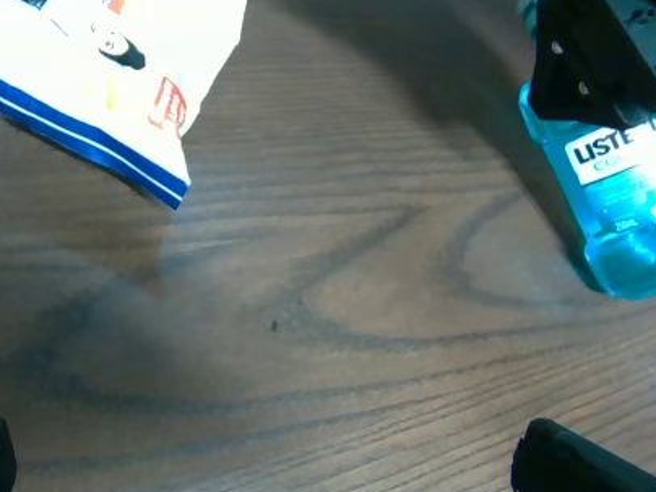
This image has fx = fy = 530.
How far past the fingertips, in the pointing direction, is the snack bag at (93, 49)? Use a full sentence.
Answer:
Depth-wise, along the approach, the snack bag at (93, 49) lies in front of the fingers by 15.0 centimeters.
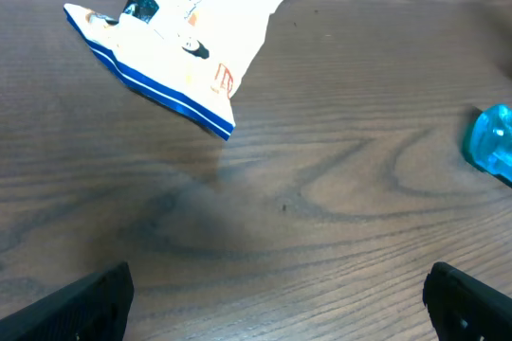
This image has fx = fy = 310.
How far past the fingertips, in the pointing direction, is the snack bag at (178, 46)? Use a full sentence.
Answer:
Depth-wise, along the approach, the snack bag at (178, 46) lies in front of the fingers by 13.1 centimeters.
